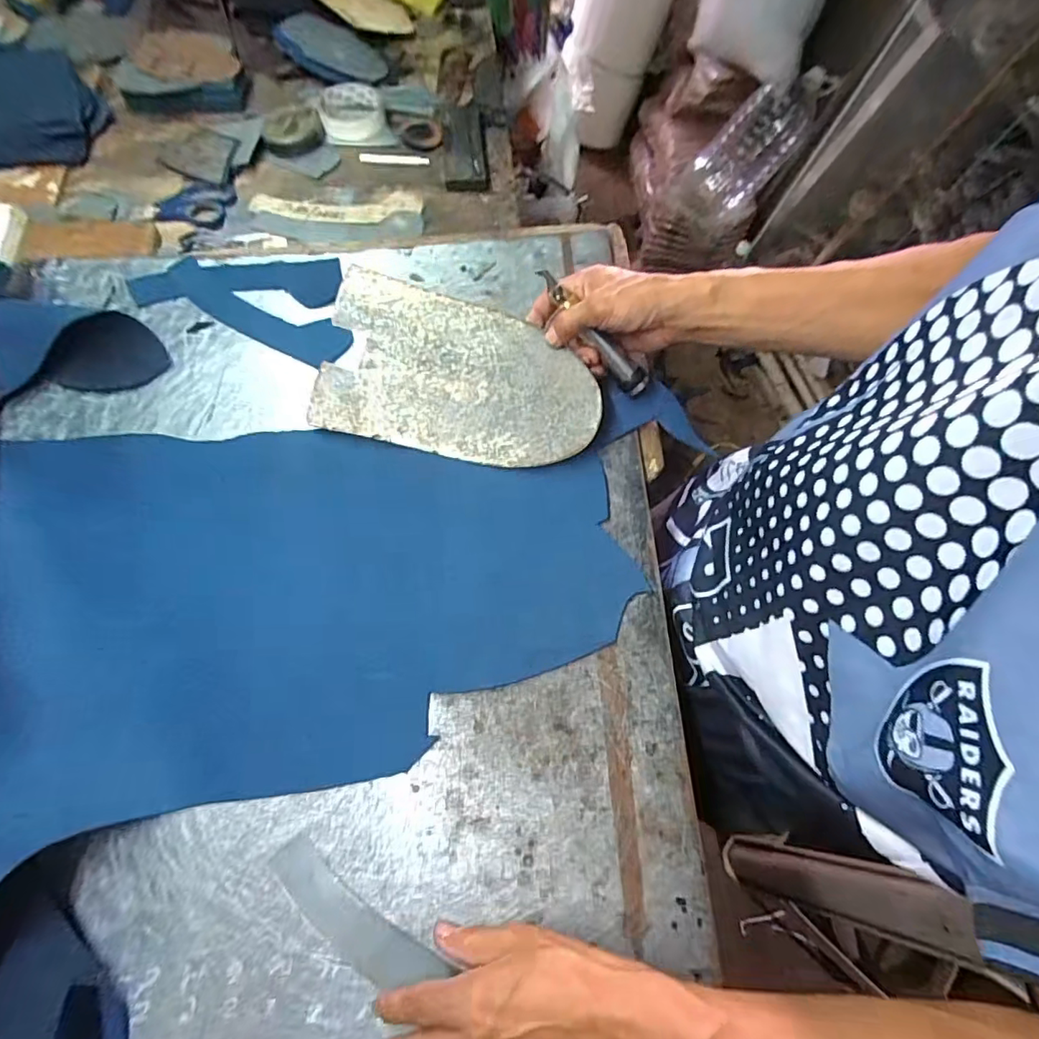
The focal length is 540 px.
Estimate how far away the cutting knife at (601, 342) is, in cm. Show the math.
Edge pixels: (536, 272), (647, 384)
Actual span parallel to the image plane ~ 14.3 cm
Span in pixels = sqrt((647 - 536)**2 + (384 - 272)**2) = 158 px
Depth = focal length * actual span / span in pixels = 540 * 14.3 / 158 = 48.9 cm
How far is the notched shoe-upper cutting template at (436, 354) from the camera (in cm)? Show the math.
Edge pixels: (322, 366), (594, 437)
Actual span parallel to the image plane ~ 26.1 cm
Span in pixels = sqrt((594 - 322)**2 + (437 - 366)**2) = 281 px
Depth = focal length * actual span / span in pixels = 540 * 26.1 / 281 = 50.2 cm
